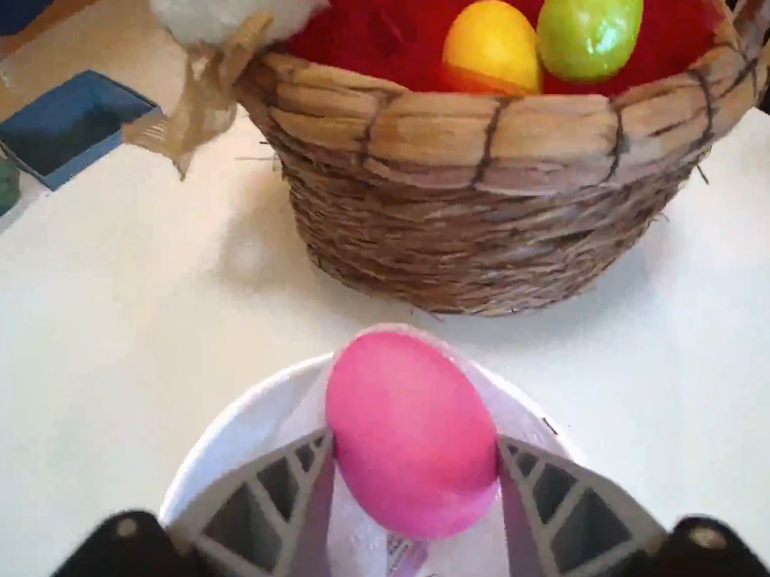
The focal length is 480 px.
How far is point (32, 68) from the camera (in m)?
1.890
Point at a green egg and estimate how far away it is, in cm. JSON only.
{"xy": [591, 18], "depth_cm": 14.7}
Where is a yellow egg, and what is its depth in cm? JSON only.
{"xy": [490, 46], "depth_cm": 16.4}
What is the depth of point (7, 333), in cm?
22.8
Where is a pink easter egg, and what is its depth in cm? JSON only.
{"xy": [411, 443], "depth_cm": 11.3}
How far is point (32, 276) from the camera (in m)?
0.249
